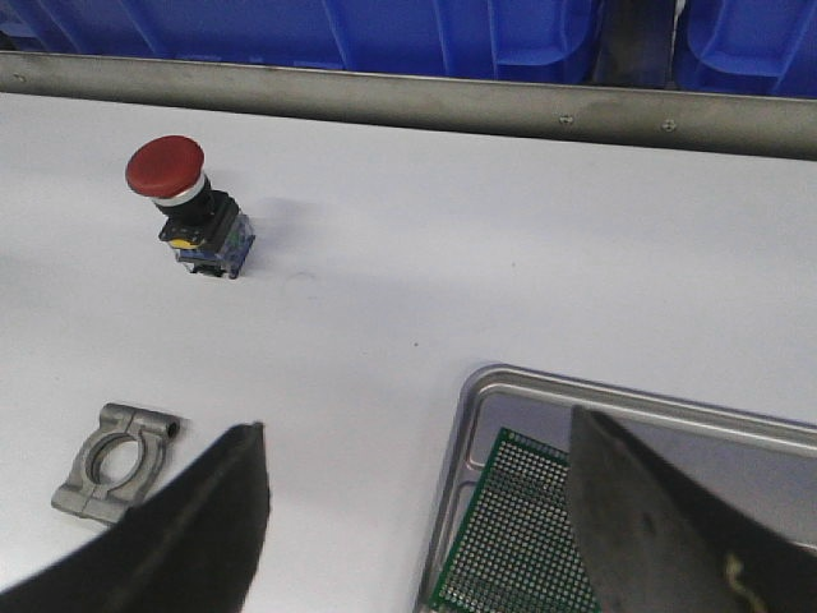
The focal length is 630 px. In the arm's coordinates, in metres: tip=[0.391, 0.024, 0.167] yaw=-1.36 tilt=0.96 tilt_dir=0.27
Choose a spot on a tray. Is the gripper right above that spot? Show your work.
Tray: at (613, 397)
Where the gripper would land: (455, 602)
Error right in the image ≈ 0.074 m
Error up in the image ≈ 0.078 m
Image right, in the arm's axes = (cos(yaw), sin(yaw)) = (cos(-1.36), sin(-1.36)) = (0.209, -0.978)
Image up, in the arm's axes = (-sin(yaw), cos(yaw)) = (0.978, 0.209)
Move = error right × image right + error up × image up = 0.074 × (0.209, -0.978) + 0.078 × (0.978, 0.209) = (0.092, -0.056) m
Target = tip + move = (0.391, 0.024) + (0.092, -0.056) = (0.483, -0.032) m
Distance to move = √(0.092² + (-0.056)²) = 0.108 m
Lined up (within 0.02 m)? 0.108 ≥ 0.02, so no
